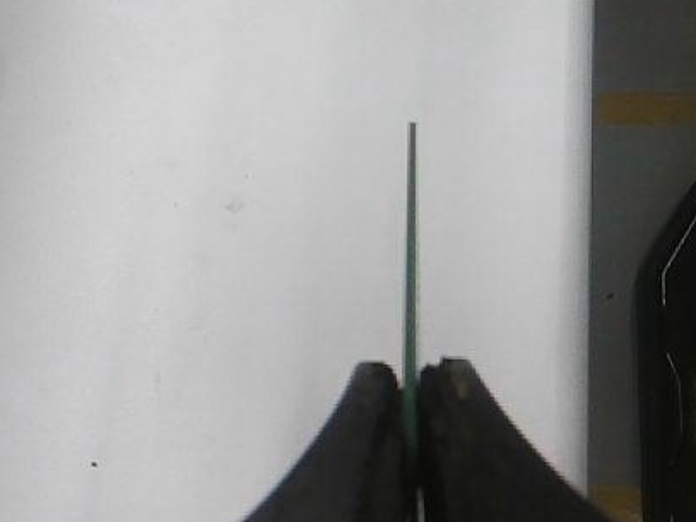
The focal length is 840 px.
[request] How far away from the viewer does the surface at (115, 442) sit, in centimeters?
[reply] 26.6
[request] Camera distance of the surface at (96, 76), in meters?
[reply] 0.296
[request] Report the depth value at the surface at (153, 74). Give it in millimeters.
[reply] 291
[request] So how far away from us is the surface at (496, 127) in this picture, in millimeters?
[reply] 257
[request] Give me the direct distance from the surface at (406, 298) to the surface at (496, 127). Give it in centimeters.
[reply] 6.1
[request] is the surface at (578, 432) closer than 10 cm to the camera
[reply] No.
